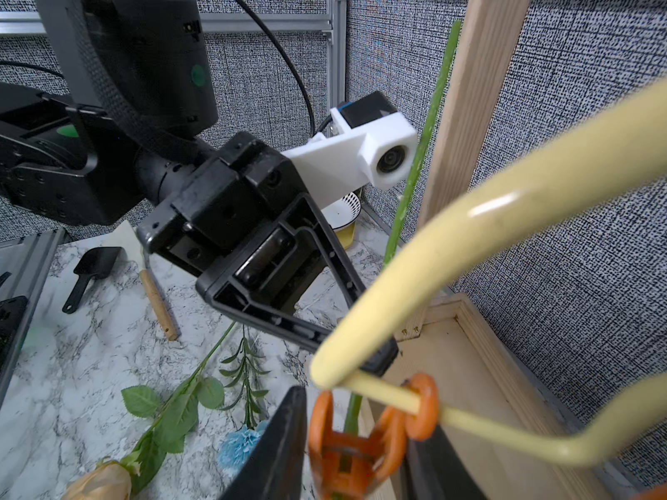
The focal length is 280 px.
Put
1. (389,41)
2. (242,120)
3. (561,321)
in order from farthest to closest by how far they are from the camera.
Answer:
(242,120)
(389,41)
(561,321)

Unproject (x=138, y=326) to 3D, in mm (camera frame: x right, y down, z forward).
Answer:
(-344, 127, 525)

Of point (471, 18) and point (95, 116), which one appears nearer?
point (95, 116)

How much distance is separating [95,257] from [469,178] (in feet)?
2.405

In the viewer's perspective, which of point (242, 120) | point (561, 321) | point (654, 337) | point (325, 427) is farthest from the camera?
point (242, 120)

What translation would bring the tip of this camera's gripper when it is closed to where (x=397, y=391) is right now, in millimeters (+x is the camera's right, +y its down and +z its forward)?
(10, -14, -22)

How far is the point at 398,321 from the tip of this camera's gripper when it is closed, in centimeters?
5.6

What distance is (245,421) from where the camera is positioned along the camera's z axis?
403 millimetres

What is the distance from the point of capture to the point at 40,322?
537mm

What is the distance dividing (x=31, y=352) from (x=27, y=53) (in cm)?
52.3

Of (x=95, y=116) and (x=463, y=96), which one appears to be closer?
(x=95, y=116)

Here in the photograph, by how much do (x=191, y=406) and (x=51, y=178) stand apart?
0.355 metres

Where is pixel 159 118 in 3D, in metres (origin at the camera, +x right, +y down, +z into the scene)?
(-0.088, -0.063, 0.147)

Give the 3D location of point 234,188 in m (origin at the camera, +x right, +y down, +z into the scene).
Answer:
(-0.043, -0.025, 0.125)

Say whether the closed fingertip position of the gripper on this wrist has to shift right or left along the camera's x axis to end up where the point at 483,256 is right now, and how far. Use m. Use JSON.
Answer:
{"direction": "right", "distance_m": 0.018}

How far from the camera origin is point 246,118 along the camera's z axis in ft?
2.480

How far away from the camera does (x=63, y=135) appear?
0.546 feet

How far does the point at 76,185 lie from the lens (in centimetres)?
16.7

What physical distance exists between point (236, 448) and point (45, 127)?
0.334 m

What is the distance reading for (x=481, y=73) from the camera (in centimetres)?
22.9

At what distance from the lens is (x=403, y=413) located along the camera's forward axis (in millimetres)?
75

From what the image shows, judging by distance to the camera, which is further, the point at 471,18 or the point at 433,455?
the point at 471,18

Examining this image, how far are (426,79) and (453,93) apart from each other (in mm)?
327

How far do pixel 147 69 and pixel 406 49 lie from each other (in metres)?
0.550

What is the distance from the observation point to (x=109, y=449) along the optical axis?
0.389 metres

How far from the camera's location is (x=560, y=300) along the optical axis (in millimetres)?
391

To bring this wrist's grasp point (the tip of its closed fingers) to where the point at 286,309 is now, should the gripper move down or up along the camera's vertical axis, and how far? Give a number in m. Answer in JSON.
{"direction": "up", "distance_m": 0.020}
